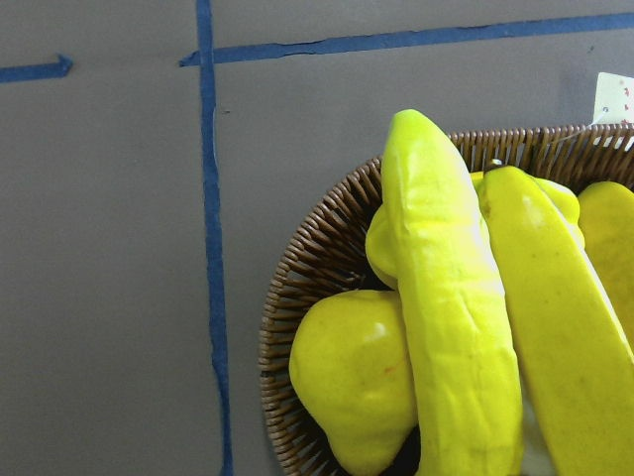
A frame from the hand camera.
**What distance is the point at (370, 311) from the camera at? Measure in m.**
approx. 0.198 m

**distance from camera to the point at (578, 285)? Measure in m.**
approx. 0.168 m

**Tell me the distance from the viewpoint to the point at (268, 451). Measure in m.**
approx. 0.269 m

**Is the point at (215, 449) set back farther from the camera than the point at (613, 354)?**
yes

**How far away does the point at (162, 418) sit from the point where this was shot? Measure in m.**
approx. 0.273 m

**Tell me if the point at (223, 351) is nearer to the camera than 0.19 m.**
no

